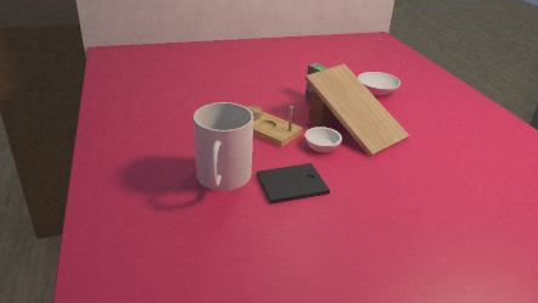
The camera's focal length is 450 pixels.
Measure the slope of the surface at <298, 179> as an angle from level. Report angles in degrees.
0
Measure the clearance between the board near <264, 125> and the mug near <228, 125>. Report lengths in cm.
9
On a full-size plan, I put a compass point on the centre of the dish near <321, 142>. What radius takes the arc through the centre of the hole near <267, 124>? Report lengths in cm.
12
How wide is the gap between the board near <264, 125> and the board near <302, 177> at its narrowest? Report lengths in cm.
7
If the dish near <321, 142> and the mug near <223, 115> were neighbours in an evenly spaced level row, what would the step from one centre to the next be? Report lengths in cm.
20
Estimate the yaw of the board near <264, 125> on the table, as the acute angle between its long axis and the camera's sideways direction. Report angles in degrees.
37
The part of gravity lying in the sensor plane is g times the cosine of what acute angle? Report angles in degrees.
33
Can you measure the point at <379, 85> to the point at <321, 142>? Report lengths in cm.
32
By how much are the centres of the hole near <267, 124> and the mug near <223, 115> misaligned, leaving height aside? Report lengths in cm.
17
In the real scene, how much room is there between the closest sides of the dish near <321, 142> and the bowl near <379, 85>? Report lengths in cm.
22
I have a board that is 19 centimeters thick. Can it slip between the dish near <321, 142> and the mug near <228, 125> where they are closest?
No.
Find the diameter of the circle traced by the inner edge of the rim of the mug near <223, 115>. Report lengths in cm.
9
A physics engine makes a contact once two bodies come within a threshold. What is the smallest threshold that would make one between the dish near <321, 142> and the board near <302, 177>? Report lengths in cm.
4
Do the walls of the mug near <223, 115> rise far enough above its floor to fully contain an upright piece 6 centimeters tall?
Yes.
